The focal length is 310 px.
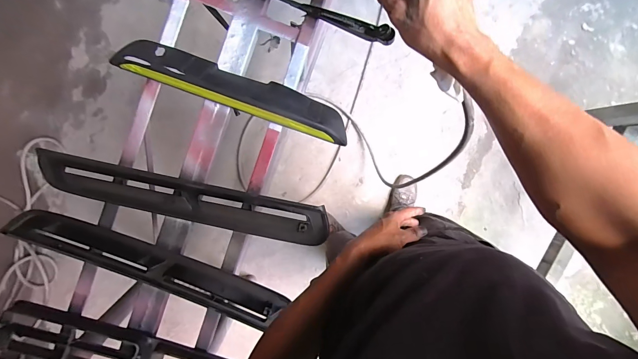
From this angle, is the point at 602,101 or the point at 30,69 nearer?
the point at 30,69

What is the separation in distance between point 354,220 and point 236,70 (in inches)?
37.31

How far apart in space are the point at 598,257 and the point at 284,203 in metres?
0.451

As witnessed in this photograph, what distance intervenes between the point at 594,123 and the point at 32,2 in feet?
6.376

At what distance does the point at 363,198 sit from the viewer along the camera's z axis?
1.417m

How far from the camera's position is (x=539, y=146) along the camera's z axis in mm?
278

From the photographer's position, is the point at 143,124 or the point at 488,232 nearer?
the point at 143,124

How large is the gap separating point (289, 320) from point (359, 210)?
3.421 feet

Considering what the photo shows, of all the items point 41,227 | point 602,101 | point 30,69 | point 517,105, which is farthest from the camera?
point 602,101

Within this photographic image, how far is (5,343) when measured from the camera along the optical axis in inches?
21.57

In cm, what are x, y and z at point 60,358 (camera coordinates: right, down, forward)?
(-46.5, 32.2, 55.6)

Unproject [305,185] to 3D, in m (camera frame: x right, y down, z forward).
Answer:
(-0.061, 0.028, 1.385)

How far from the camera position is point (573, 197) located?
0.267 metres

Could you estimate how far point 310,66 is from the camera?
1.022 metres

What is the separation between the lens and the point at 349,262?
0.469 metres

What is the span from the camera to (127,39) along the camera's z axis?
4.704 feet

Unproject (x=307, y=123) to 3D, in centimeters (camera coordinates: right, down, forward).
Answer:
(-2.2, -10.5, 57.8)

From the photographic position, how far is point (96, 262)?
22.74 inches

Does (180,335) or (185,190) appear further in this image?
(180,335)

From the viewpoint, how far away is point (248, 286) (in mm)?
604

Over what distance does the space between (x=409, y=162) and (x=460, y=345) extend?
1247mm

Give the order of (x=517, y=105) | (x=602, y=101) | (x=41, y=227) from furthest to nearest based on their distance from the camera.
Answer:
(x=602, y=101) → (x=41, y=227) → (x=517, y=105)

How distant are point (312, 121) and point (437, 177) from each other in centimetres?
102.8
